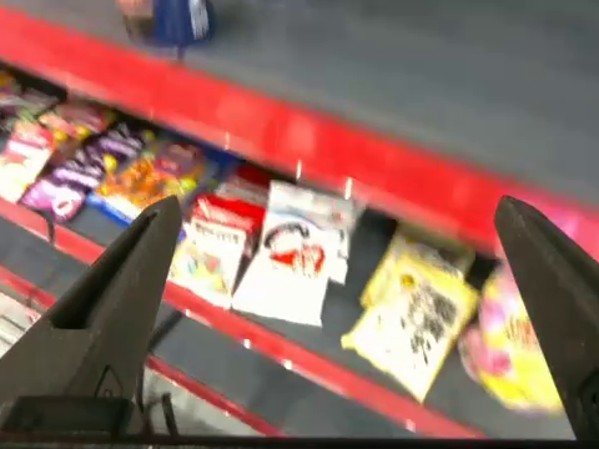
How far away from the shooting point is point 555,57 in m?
0.32

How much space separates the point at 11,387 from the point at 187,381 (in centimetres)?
98.2

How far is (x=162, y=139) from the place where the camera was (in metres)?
0.80

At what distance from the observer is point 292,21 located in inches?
13.21

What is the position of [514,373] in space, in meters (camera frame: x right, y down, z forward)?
(0.272, 0.189, 0.512)

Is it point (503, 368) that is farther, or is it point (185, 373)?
point (185, 373)

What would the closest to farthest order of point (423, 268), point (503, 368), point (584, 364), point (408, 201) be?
point (584, 364) → point (408, 201) → point (503, 368) → point (423, 268)

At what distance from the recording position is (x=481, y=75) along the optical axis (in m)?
0.30

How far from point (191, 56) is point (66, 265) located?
1038mm

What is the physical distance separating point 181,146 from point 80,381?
0.76 metres

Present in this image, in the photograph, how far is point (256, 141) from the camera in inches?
10.94

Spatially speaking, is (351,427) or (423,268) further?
(351,427)

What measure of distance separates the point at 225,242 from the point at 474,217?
0.47m

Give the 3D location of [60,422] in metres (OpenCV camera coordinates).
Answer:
(-0.036, 0.030, 0.062)

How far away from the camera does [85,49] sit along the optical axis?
310mm

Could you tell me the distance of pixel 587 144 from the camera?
0.25 m

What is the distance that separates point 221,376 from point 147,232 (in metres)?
0.94

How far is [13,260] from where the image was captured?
3.757 feet

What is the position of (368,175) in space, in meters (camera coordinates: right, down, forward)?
(0.043, -0.030, 0.253)

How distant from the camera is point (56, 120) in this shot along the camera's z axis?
83.9 centimetres

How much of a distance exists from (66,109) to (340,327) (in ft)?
2.41

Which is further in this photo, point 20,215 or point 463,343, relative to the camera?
point 20,215

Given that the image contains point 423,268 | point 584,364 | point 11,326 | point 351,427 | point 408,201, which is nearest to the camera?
point 584,364
